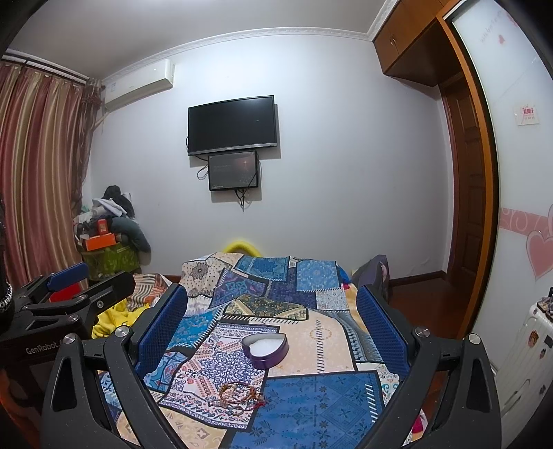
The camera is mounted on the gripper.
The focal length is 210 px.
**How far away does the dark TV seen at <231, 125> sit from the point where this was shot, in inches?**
Approx. 59.9 inches

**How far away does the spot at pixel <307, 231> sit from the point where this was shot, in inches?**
Approx. 67.2 inches

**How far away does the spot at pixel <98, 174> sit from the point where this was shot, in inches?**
Approx. 67.6 inches

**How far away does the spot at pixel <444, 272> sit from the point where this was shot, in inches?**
Approx. 64.8 inches

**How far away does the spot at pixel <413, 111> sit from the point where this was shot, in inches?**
Approx. 57.0 inches

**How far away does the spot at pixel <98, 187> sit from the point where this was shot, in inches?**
Approx. 68.5 inches

